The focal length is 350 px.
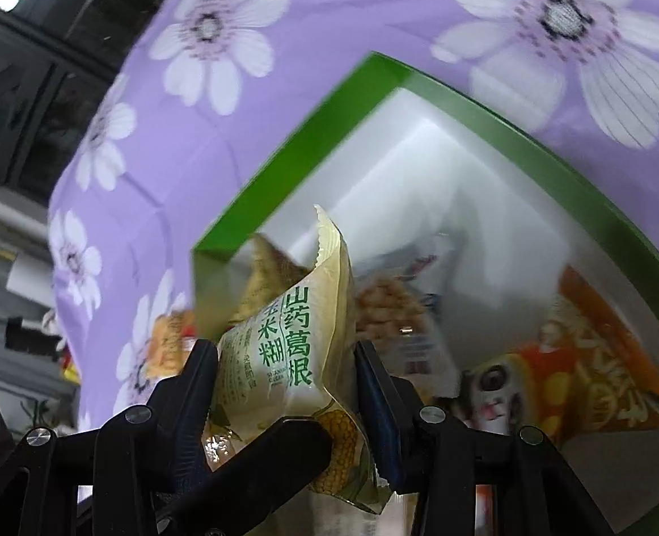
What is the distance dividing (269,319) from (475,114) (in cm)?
12.6

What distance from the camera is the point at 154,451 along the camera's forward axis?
63 mm

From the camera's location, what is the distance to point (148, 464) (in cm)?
5.9

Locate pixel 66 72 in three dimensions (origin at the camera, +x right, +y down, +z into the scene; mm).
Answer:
(-869, -671, 797)

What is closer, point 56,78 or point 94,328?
point 94,328

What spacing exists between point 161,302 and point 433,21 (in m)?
0.466

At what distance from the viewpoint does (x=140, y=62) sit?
45.7 centimetres

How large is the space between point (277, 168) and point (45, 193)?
149.9 cm

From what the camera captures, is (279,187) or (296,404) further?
(279,187)

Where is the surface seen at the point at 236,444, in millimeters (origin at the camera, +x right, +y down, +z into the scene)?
(-29, 59, 104)

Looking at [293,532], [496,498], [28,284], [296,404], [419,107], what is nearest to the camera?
[496,498]

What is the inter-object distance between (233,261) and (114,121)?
1.454ft

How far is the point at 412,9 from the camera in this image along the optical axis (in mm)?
290

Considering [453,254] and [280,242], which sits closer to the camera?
[453,254]

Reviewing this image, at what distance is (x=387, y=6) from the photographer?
0.312 meters

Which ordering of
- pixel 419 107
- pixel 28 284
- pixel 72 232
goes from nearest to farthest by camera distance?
pixel 419 107 → pixel 72 232 → pixel 28 284

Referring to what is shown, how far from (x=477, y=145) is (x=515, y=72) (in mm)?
96

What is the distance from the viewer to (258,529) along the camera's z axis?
13.7 centimetres

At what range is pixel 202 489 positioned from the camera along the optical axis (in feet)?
0.226

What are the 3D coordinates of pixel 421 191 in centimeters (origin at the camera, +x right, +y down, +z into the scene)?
(6.2, -5.0, 22.4)

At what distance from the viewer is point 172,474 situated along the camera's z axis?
0.060m

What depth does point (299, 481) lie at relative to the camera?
79 millimetres

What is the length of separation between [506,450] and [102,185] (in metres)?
0.692
